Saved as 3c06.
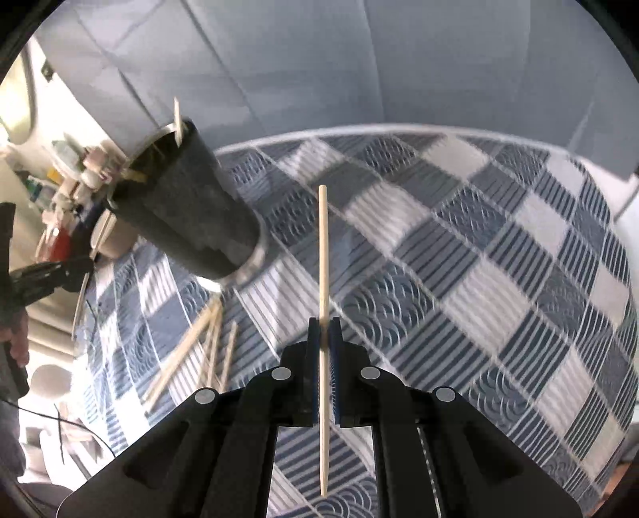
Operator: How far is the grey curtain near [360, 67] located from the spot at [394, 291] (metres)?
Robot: 0.280 m
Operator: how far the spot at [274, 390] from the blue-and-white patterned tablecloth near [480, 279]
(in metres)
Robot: 0.221 m
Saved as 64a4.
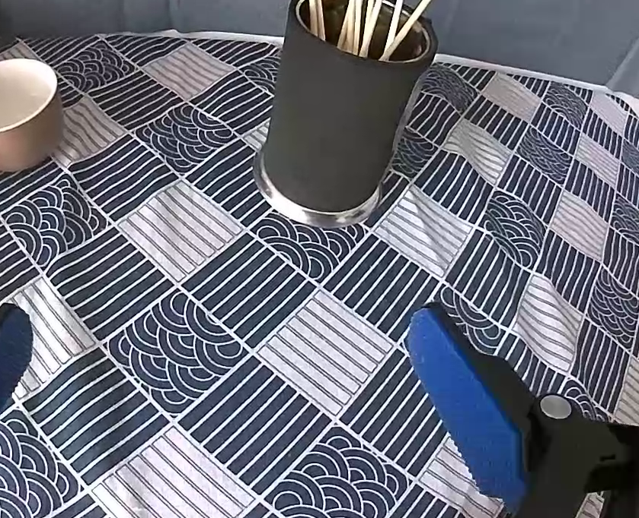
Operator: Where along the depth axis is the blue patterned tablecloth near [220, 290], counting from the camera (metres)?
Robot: 0.343 m
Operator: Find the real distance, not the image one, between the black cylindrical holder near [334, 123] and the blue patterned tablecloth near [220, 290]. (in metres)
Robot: 0.147 m
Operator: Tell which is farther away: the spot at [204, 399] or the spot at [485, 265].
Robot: the spot at [485, 265]
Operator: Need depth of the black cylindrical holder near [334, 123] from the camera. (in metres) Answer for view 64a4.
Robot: 0.310 m
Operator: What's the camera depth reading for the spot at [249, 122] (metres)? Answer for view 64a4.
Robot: 0.440 m
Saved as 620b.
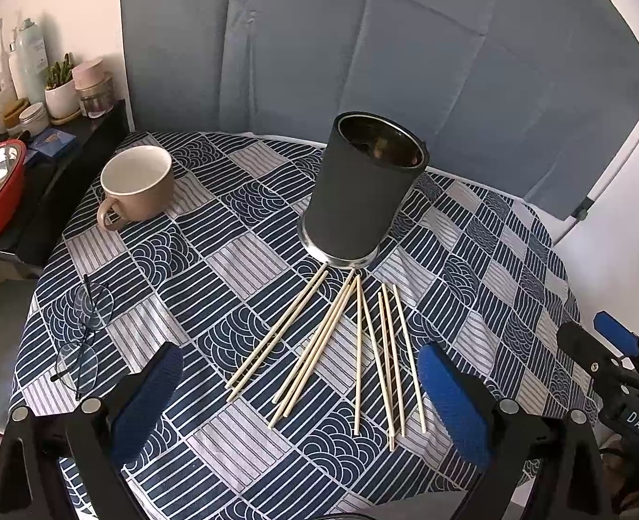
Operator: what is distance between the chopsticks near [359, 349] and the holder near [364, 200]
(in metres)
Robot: 0.162 m
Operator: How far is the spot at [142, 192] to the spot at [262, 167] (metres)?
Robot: 0.214 m
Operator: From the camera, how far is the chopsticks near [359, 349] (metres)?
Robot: 0.315 m
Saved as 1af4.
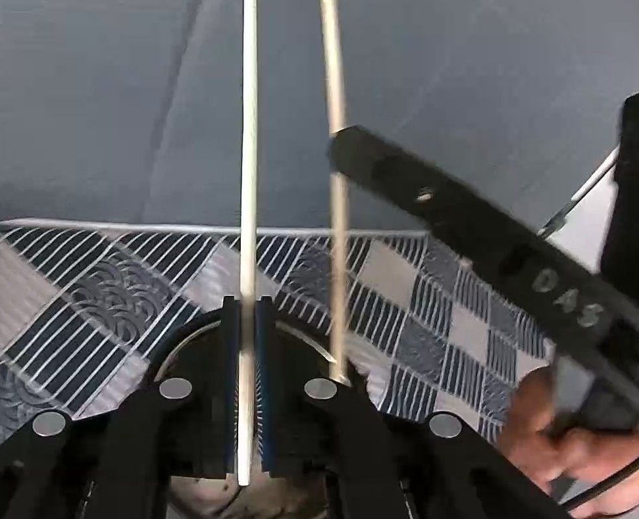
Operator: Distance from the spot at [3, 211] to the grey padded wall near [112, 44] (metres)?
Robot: 0.190 m
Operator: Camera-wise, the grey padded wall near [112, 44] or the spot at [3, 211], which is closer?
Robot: the grey padded wall near [112, 44]
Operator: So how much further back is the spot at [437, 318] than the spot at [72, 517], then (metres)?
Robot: 0.455 m
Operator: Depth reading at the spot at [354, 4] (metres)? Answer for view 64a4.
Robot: 0.315 m
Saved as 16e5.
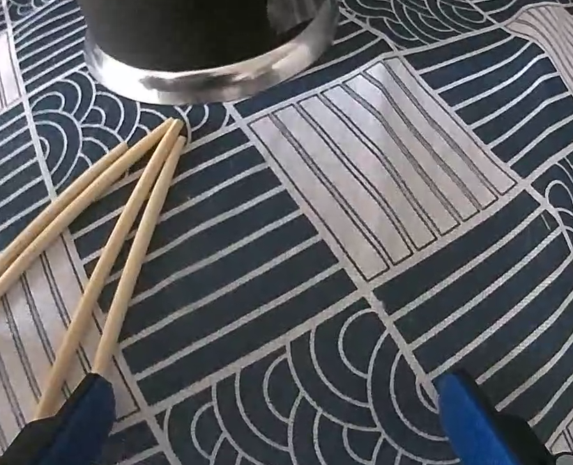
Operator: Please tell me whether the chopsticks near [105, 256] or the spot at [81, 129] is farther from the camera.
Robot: the spot at [81, 129]
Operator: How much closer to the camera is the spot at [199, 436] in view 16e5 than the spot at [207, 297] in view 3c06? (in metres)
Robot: 0.167 m
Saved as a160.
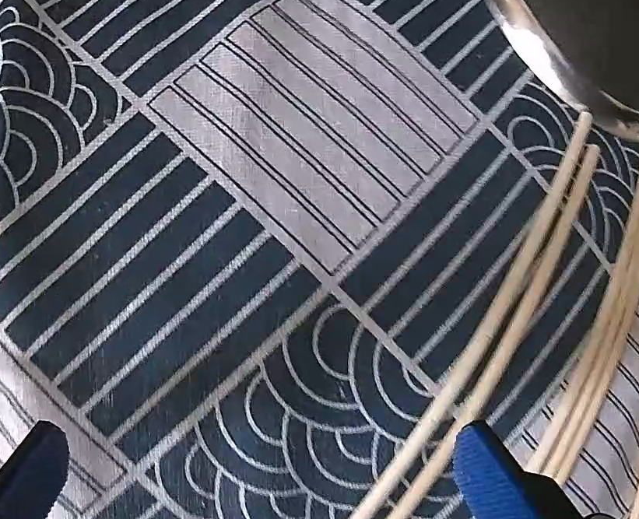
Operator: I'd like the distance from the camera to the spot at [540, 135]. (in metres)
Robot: 0.149 m
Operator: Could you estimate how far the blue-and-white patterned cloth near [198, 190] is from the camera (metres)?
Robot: 0.127 m
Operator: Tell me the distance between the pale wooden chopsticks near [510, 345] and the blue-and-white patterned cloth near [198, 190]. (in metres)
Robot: 0.101 m
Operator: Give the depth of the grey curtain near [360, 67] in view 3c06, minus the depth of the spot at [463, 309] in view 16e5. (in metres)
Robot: 0.112 m
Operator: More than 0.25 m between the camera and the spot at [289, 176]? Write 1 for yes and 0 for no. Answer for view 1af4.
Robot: 1
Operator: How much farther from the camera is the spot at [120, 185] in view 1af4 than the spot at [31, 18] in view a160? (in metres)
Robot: 0.172 m
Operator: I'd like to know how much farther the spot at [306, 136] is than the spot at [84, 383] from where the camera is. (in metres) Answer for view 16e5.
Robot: 0.053 m
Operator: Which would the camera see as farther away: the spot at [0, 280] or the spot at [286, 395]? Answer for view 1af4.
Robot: the spot at [0, 280]
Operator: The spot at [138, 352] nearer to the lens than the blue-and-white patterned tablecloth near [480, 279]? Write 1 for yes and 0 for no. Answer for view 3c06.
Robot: 0
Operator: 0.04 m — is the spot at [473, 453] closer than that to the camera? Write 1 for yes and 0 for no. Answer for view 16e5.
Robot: 0
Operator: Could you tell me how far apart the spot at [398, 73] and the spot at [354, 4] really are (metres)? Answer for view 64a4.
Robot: 0.087 m
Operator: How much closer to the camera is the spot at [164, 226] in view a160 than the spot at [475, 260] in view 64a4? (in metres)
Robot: 0.288 m
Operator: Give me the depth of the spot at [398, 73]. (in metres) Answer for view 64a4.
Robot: 0.276 m
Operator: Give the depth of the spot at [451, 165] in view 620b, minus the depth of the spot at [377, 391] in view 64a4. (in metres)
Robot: 0.229 m
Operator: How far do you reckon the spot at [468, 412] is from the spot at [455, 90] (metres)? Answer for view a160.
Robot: 0.099 m
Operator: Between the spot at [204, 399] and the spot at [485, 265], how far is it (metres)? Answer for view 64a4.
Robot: 0.265 m
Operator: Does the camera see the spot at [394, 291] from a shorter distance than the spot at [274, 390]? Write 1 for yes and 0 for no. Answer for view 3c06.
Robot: 0
